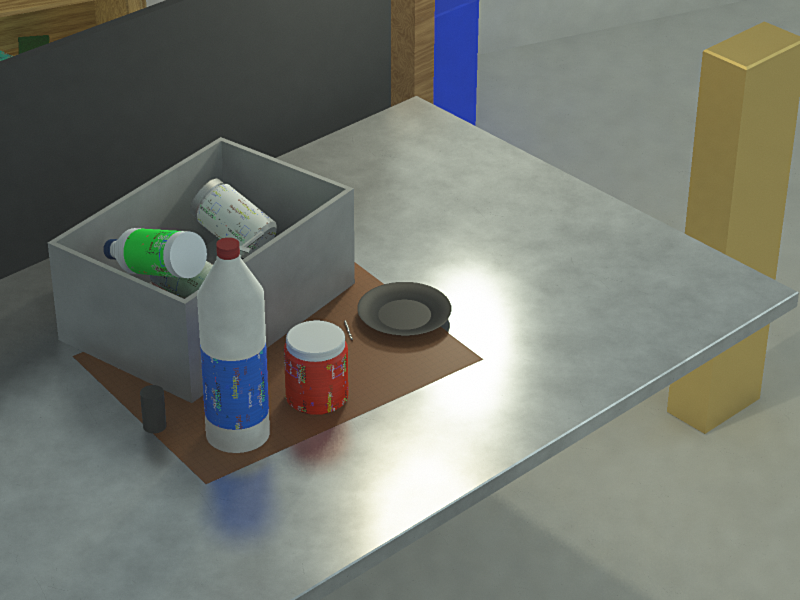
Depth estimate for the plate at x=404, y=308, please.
3.00 m
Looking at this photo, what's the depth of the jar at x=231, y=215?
2.97 m
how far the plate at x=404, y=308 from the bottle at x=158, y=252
0.42 m
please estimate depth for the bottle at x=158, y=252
2.77 m
